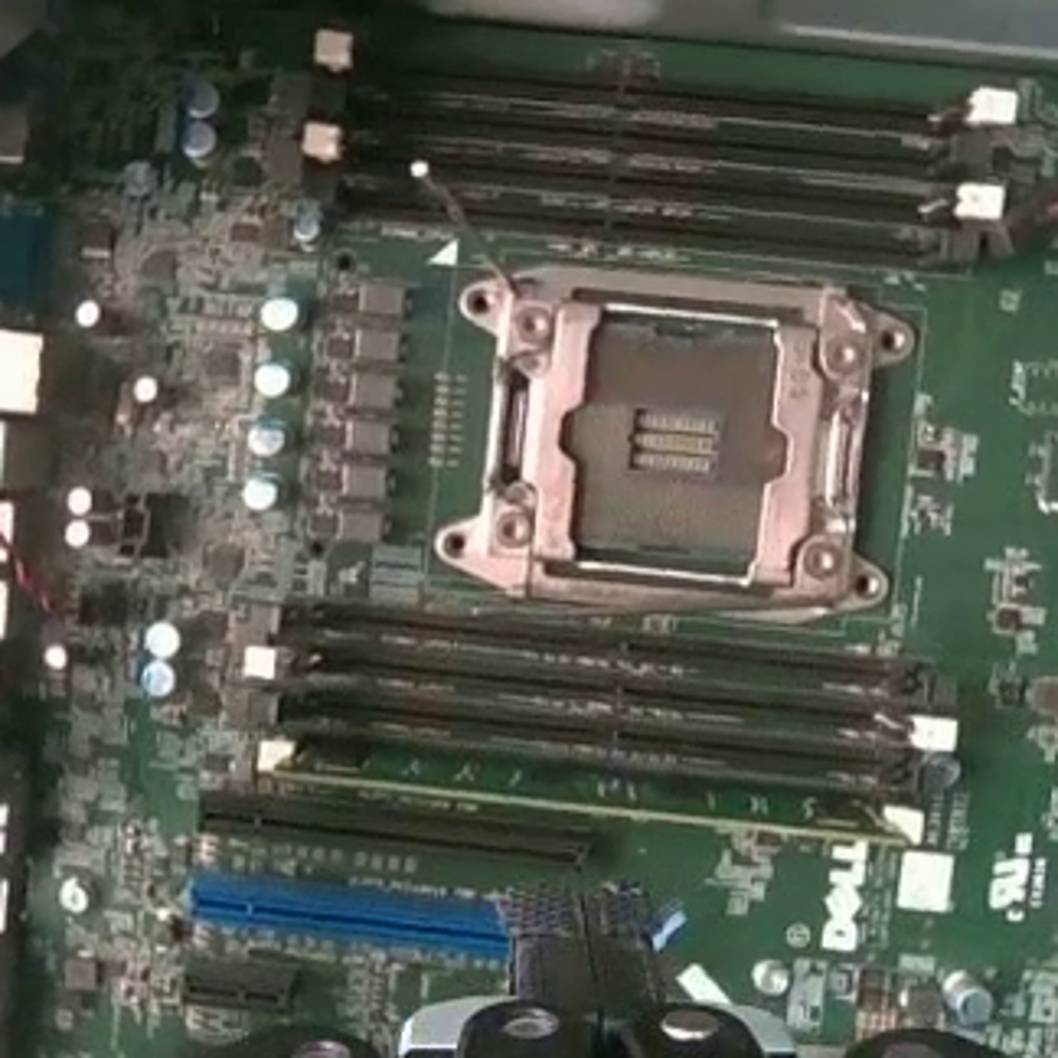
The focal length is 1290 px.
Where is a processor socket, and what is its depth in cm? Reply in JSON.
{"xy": [680, 416], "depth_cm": 29.3}
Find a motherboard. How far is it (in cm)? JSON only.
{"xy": [599, 475], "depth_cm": 29.4}
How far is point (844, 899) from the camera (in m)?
0.297
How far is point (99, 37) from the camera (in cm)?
30.0
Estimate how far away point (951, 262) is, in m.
0.292
